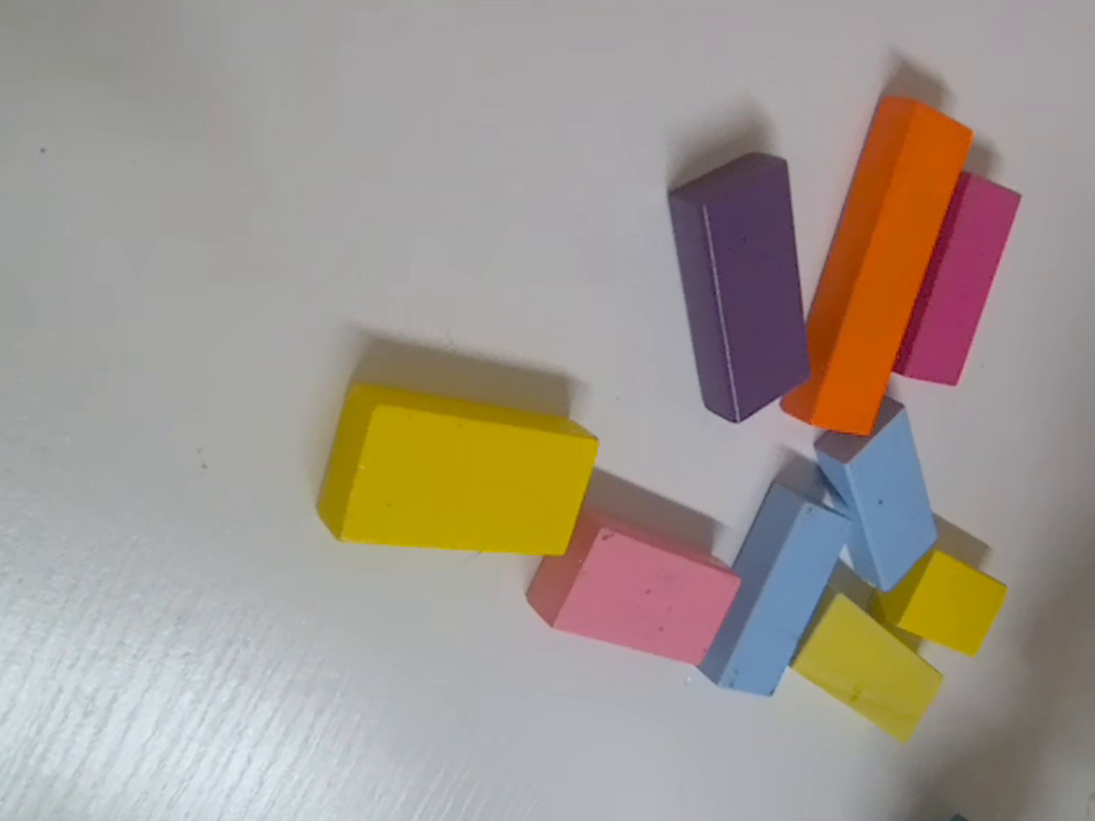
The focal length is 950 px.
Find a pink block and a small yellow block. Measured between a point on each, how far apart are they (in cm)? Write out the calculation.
Pink block: at (638, 594), depth ≈ 25.6 cm
Small yellow block: at (449, 475), depth ≈ 20.9 cm
Offset in the image plane ≈ 5.4 cm
Depth offset = 25.6 − 20.9 = 4.7 cm
Straight-line distance = √(offset in the image plane² + depth offset²) = √(5.4² + 4.7²) = 7.2 cm
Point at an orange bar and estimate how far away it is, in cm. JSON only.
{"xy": [913, 155], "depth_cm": 26.3}
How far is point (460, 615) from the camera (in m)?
0.241
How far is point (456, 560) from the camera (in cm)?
23.5
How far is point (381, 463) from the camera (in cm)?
19.9
